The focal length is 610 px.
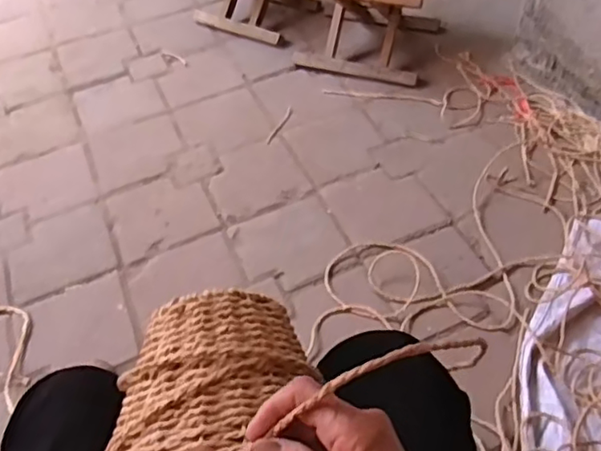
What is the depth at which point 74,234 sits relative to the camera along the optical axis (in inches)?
49.54

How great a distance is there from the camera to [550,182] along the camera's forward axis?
1.239 metres

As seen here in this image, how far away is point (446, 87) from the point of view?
4.783 feet

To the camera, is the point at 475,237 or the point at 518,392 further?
the point at 475,237

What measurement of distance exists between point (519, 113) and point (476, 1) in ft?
1.797

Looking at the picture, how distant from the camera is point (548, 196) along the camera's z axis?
4.007 ft

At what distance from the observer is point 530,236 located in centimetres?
116.4

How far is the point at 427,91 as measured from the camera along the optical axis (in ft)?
4.773

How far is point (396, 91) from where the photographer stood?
146.5cm

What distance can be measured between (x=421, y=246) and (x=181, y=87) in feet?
2.583

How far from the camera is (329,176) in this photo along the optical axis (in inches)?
51.22

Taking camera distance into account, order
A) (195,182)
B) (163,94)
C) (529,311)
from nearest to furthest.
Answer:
(529,311), (195,182), (163,94)

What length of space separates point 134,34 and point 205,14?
207 millimetres

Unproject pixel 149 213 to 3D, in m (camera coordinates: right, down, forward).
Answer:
(-0.308, -0.025, 1.274)

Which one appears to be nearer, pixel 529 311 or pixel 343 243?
pixel 529 311

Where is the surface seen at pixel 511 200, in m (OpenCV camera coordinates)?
(0.438, -0.053, 1.225)

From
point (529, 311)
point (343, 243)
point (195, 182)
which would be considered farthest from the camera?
point (195, 182)

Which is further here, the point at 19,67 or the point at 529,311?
the point at 19,67

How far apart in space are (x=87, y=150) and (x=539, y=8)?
1096mm

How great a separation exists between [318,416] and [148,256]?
920 millimetres

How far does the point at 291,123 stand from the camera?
141.4 cm

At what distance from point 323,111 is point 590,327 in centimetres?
75.5

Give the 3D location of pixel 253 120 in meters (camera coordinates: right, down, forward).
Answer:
(-0.107, -0.248, 1.433)
